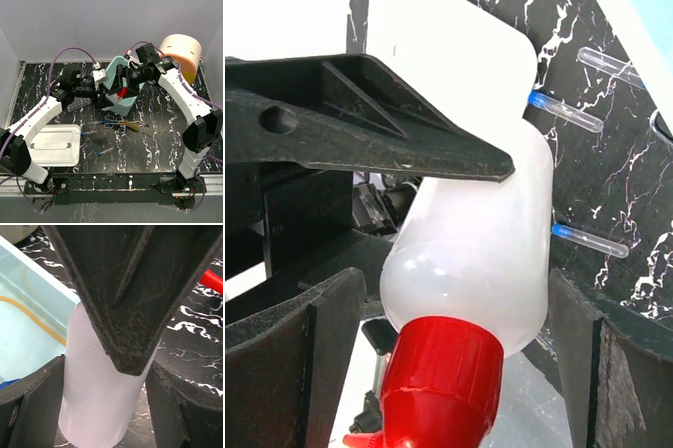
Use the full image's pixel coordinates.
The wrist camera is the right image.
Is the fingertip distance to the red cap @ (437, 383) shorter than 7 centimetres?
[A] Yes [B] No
A
